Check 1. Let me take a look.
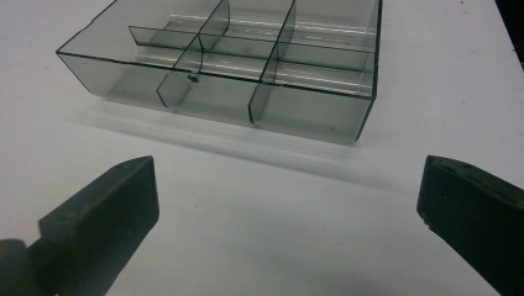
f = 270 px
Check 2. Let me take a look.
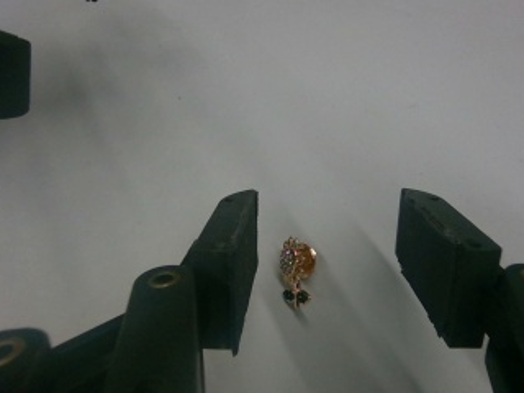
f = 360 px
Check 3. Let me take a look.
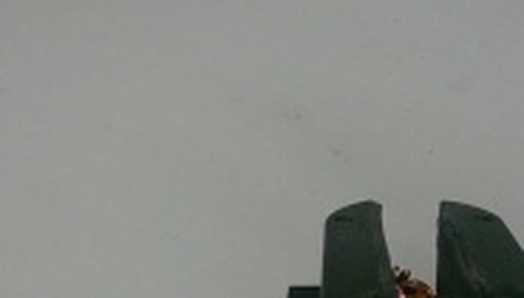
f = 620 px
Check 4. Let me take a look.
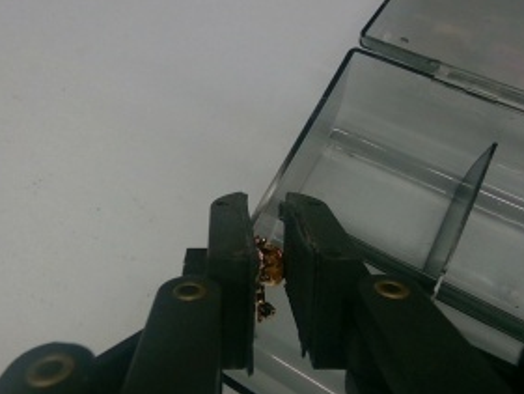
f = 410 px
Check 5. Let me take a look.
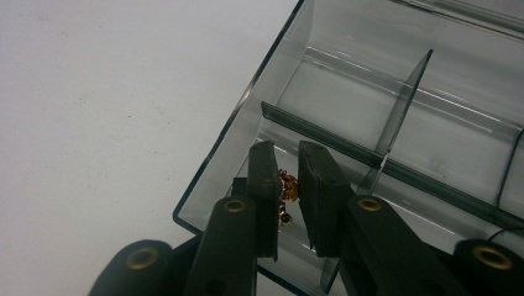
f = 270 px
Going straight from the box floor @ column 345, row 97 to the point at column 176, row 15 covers 124 millimeters.
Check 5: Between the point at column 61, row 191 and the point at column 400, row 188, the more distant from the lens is the point at column 61, row 191.
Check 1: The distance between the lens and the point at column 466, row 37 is 218 millimeters.
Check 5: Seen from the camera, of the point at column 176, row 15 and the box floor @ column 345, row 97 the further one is the point at column 176, row 15.
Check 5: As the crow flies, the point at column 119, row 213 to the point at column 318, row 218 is 117 millimeters.
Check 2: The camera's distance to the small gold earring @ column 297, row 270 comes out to 110 millimeters.
